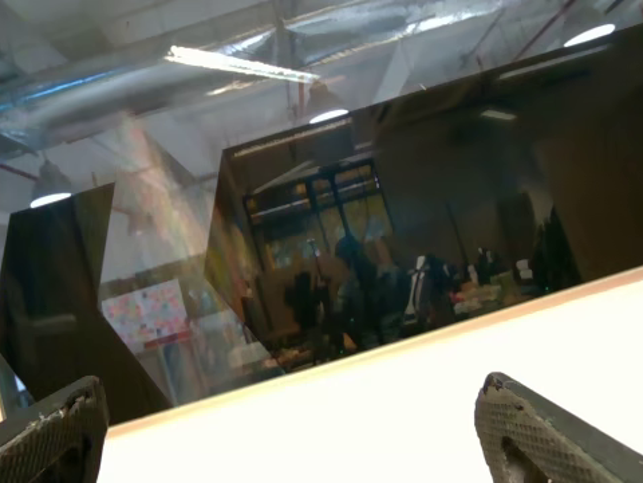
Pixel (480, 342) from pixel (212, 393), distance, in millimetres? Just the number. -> 465
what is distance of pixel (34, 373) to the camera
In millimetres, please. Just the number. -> 729
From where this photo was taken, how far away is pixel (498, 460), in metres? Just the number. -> 0.087
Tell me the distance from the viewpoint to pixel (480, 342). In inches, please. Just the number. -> 29.6
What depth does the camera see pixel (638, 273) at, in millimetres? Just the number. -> 780
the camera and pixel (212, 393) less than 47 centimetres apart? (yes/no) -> no
